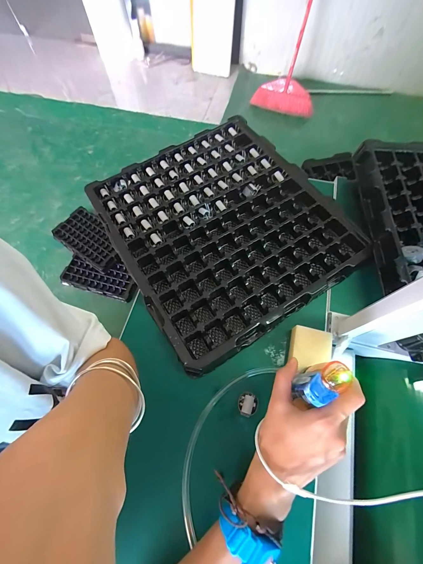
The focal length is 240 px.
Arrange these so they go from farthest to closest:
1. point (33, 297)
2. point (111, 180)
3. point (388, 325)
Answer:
point (111, 180) → point (388, 325) → point (33, 297)

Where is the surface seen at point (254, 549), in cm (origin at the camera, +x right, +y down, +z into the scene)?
(3.8, 23.3, 21.3)

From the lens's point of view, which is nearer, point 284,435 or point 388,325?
point 284,435

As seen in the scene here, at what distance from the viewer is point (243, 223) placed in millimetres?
413

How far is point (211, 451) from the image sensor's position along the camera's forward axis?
30.9 cm

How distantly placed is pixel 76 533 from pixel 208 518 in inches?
10.42

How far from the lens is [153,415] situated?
13.50 inches

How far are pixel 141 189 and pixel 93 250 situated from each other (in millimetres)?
927

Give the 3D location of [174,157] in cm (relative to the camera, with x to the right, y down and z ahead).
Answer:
(-7.4, -24.9, 49.0)

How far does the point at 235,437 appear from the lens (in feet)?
1.027

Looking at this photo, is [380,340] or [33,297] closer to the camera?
[33,297]

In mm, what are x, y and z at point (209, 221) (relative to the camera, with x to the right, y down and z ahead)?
(-4, -103, 417)

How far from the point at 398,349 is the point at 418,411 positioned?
9.8 centimetres

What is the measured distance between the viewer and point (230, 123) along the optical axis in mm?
508

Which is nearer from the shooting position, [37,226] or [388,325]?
[388,325]

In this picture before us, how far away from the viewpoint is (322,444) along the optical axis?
233 millimetres

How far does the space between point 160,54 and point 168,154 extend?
2440 millimetres

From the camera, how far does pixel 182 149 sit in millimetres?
493

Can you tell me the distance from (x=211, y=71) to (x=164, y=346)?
2.444m

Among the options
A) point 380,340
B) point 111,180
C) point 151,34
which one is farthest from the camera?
point 151,34

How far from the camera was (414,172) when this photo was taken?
40.7cm

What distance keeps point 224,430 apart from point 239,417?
2.6 cm

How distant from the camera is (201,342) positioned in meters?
0.358
